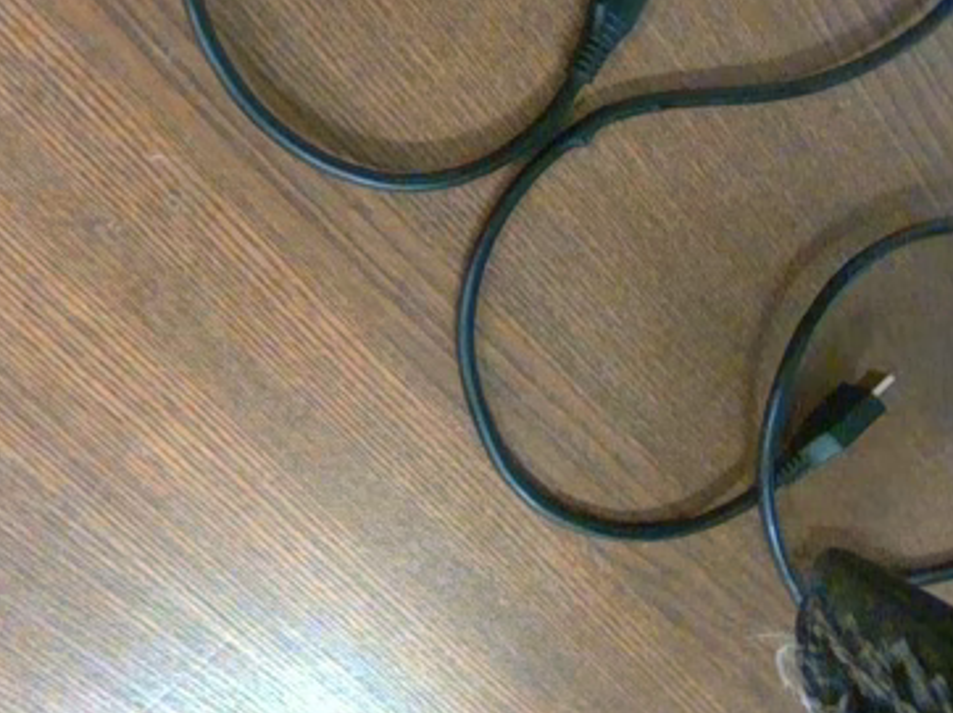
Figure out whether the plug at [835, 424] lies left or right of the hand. Right
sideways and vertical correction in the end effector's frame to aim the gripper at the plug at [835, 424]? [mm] 150mm right, 102mm down
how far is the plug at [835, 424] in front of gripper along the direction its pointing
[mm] 175mm
